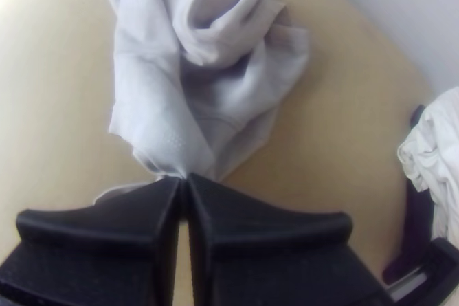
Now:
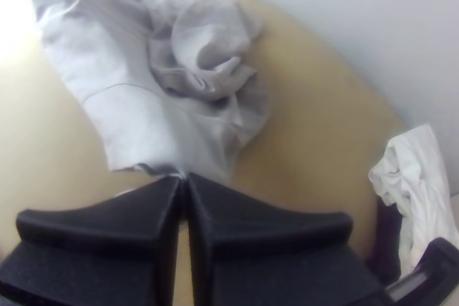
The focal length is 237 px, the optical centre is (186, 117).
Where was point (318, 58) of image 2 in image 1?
[324, 1]
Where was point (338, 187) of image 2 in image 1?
[363, 172]
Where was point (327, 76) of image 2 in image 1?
[338, 23]
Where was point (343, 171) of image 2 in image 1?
[368, 150]
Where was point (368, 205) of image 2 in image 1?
[397, 192]
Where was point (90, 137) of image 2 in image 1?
[29, 133]
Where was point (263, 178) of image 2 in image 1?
[264, 170]
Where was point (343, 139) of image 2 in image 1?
[366, 106]
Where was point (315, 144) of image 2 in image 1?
[332, 115]
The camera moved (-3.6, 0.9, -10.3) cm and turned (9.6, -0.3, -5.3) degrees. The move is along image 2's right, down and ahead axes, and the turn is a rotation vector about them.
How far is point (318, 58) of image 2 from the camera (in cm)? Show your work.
In image 1: (324, 1)
Lens distortion: too large to triangulate
Depth ≈ 42.3 cm
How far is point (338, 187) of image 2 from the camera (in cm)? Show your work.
In image 1: (363, 172)
Lens distortion: too large to triangulate
Depth ≈ 29.9 cm
